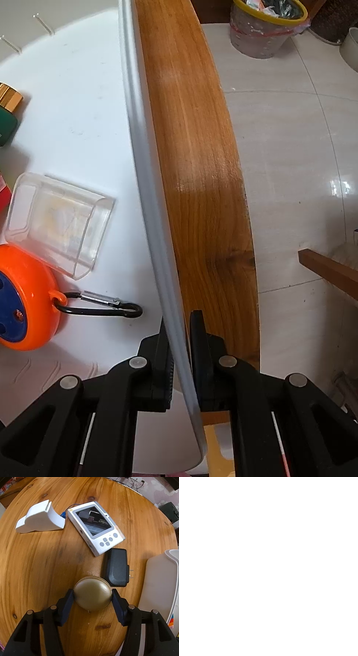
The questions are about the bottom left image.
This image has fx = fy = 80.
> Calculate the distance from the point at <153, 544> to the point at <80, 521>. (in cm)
19.3
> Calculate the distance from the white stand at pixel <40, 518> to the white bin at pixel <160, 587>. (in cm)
20.3
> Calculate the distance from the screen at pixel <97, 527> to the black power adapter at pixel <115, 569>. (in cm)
6.5
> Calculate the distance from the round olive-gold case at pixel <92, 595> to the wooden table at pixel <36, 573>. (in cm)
9.2
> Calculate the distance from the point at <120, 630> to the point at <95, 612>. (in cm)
8.4
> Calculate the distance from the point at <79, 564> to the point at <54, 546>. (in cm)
4.9
